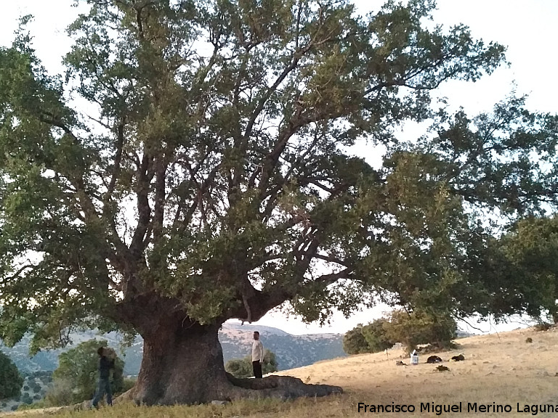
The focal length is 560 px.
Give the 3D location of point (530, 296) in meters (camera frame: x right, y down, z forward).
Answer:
(5.97, 2.08, 13.48)

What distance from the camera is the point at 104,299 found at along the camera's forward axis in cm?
1089

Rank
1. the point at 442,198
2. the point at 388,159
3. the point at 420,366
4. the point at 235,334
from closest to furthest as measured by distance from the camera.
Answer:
the point at 442,198
the point at 388,159
the point at 420,366
the point at 235,334

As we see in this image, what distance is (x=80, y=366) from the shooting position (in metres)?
24.6

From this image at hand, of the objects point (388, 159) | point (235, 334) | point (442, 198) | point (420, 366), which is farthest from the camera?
point (235, 334)

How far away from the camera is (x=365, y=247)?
38.5ft

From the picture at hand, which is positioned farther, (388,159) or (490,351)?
(490,351)

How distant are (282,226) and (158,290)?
3073 millimetres

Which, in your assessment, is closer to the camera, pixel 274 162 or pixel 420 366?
pixel 274 162

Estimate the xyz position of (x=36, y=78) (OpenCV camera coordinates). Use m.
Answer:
(-5.36, -2.90, 12.17)

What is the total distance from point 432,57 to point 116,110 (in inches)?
323

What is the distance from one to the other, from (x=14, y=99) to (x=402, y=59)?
912 centimetres

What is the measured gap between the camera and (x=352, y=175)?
13840 mm

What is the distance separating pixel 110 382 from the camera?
565 inches

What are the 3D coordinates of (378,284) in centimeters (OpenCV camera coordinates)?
(204, 154, 1151)

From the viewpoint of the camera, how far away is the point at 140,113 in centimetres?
1241

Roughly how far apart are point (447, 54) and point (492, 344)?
76.3 ft

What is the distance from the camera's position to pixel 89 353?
2490 centimetres

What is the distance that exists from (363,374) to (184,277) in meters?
14.8

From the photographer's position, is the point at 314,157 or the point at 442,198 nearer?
the point at 442,198

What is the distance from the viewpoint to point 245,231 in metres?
10.9

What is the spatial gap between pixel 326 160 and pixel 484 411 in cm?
715

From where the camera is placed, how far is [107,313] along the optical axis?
12.3 m
